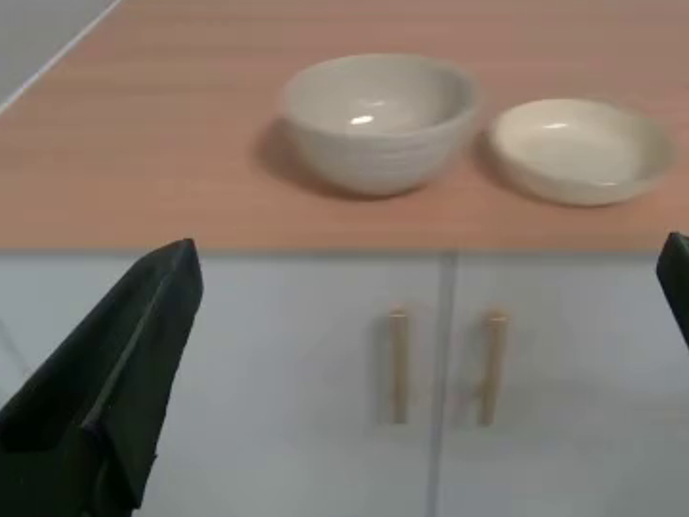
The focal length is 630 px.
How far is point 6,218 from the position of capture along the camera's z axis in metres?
0.420

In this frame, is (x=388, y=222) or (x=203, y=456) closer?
(x=388, y=222)

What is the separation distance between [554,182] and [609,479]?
1.269ft

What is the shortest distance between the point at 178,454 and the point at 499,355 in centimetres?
33.4

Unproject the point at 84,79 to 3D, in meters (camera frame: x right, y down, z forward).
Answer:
(-0.220, -0.152, 0.550)

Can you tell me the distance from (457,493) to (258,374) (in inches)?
11.14

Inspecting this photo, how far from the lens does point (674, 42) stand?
2.079ft

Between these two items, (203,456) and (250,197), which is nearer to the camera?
(250,197)

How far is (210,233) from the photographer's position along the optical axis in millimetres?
394

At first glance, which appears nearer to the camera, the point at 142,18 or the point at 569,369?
the point at 569,369

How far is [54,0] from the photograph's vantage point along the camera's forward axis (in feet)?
1.959

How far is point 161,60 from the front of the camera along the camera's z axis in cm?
58.5

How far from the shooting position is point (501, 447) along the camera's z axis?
58.6 cm

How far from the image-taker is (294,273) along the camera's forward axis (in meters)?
0.439

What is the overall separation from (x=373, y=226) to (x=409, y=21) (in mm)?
367

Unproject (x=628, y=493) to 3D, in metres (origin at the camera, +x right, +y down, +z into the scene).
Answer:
(0.310, 0.256, 0.644)

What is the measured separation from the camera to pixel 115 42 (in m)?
0.618

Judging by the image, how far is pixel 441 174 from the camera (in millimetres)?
428

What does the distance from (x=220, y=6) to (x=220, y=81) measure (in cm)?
19.8

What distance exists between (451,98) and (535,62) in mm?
183

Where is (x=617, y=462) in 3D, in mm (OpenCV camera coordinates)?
(275, 206, 600)
